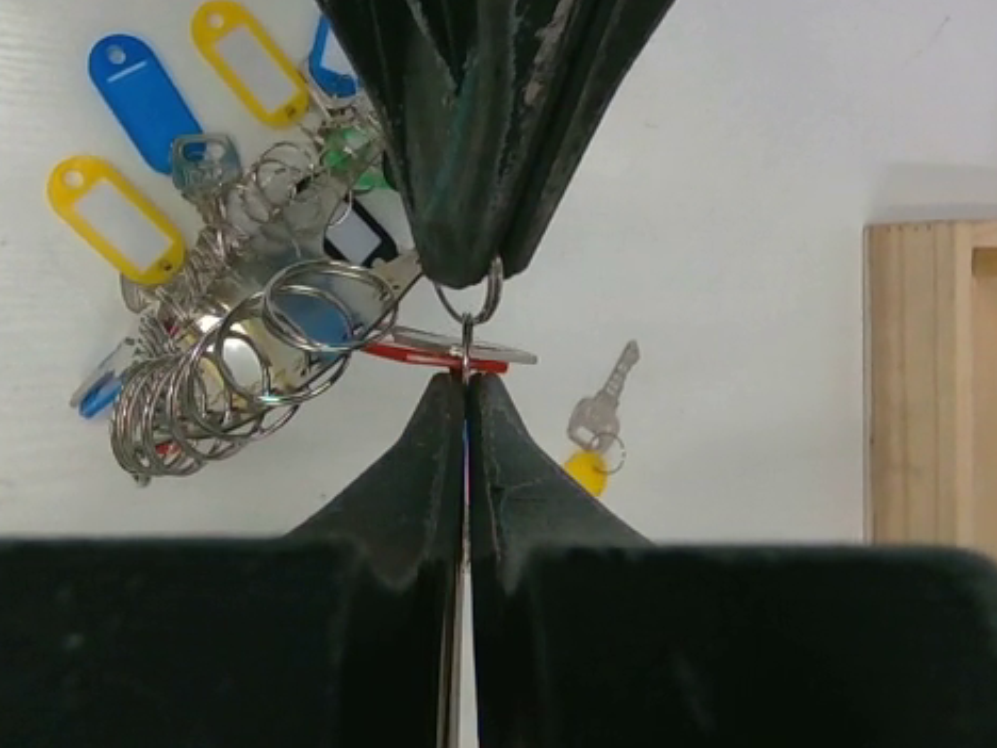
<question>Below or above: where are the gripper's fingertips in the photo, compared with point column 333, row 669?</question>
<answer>In the photo, the gripper's fingertips are above point column 333, row 669.</answer>
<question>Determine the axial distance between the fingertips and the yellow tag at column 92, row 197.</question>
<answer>11.0 cm.</answer>
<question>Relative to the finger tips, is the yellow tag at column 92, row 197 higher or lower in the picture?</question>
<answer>The yellow tag at column 92, row 197 is higher in the picture.</answer>
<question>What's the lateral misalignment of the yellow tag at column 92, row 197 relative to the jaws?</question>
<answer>Maybe 12.1 cm left.</answer>
